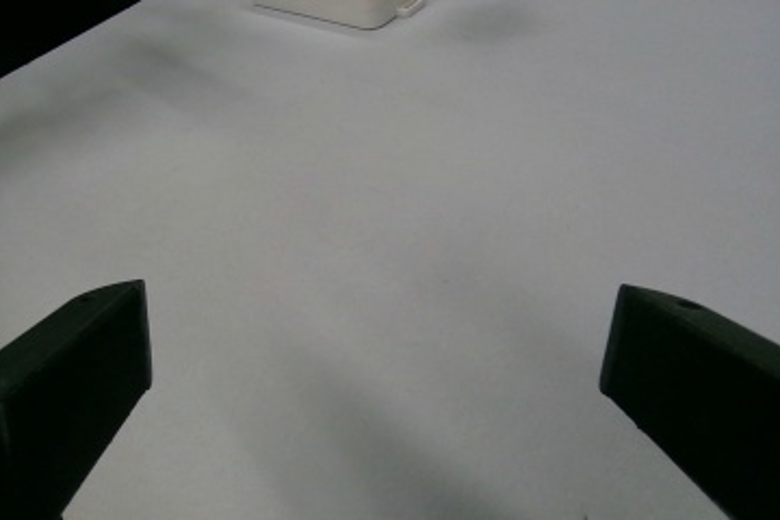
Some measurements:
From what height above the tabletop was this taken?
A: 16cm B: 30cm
A
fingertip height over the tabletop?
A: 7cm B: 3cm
A
